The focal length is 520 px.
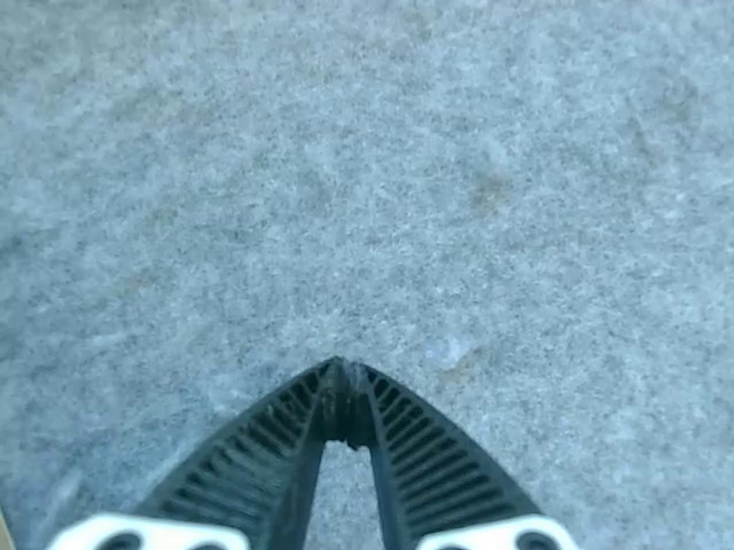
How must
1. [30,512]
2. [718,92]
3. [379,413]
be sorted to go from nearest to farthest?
[379,413]
[30,512]
[718,92]

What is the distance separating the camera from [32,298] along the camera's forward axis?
0.158m

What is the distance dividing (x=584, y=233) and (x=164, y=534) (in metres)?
0.143

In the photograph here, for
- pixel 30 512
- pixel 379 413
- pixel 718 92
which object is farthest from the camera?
pixel 718 92

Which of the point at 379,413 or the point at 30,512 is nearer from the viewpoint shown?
the point at 379,413

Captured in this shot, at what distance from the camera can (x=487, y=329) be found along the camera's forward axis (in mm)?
156

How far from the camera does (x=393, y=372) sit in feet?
0.500

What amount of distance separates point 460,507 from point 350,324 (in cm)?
7.8

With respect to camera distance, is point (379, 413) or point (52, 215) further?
point (52, 215)

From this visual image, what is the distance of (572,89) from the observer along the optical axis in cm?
18.0

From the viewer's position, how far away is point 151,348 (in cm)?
15.4

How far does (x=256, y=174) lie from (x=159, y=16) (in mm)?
72

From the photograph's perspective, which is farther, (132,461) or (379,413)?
(132,461)

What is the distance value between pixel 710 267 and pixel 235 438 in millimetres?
151

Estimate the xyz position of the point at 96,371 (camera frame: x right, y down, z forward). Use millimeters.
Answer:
(-77, 30, 152)

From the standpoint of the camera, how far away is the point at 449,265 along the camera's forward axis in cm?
16.2

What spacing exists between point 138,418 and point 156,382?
0.036 feet

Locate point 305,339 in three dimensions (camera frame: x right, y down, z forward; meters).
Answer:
(-0.017, 0.021, 0.155)

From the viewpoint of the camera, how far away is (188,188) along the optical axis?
169 millimetres

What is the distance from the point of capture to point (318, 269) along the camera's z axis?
0.161 meters

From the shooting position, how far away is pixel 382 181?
0.556 ft

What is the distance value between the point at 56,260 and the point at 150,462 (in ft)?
0.225

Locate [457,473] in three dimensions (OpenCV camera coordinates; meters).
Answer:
(0.016, 0.035, 0.090)
